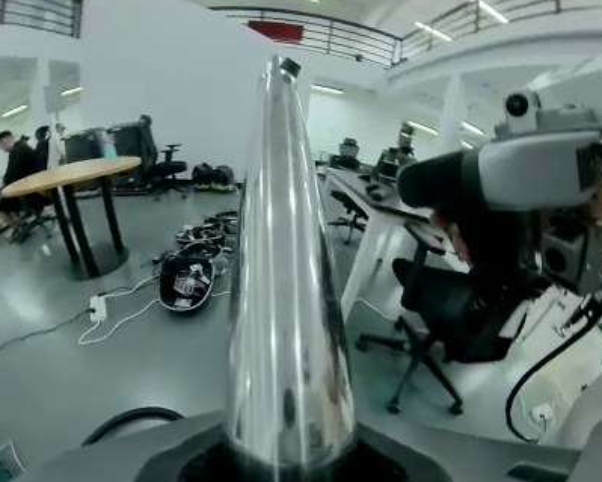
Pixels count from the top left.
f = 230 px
Please report the distance between the lens and the surface at (132, 162). Report lengths in m. Use a full sentence.
The depth at the surface at (132, 162) is 1.33 m.
The surface at (359, 266) — depth (m)? Use a full sentence.
The depth at the surface at (359, 266) is 1.07 m.
Kindly provide the distance between the surface at (196, 141) and the surface at (175, 275). Report lengths in m. Reply in plain English.
Straight-line distance, the surface at (196, 141) to the surface at (175, 275): 3.04 m.
distance camera the surface at (402, 218)
Report lengths in m. Use a full sentence.
From where the picture was taken, the surface at (402, 218) is about 0.97 m away.
For this image, is the surface at (175, 275) less than 0.5 m away from the camera?
No
please estimate depth for the surface at (211, 207)
Report lengths in m. Use a full sentence.
From the viewpoint of this photo, the surface at (211, 207) is 2.89 m away.
